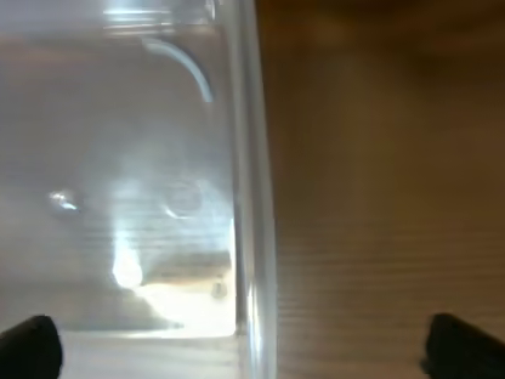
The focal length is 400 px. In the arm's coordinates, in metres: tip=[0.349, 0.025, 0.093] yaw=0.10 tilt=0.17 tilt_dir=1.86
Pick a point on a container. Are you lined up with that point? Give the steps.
Container: pixel (62, 190)
Where the gripper would land: (243, 216)
Error right in the picture ≈ -0.093 m
Error up in the picture ≈ 0.012 m
Picture right, in the arm's axes = (cos(yaw), sin(yaw)) = (cos(0.10), sin(0.10)) = (0.995, 0.100)
Picture up, in the arm's axes = (-sin(yaw), cos(yaw)) = (-0.100, 0.995)
Move = error right · picture right + error up · picture up = -0.093 · (0.995, 0.100) + 0.012 · (-0.100, 0.995) = (-0.094, 0.003) m
New position = tip + move = (0.349, 0.025) + (-0.094, 0.003) = (0.255, 0.028) m
Distance to move = √((-0.094)² + 0.003²) = 0.094 m
Lined up (within 0.02 m)? 0.094 ≥ 0.02, so no
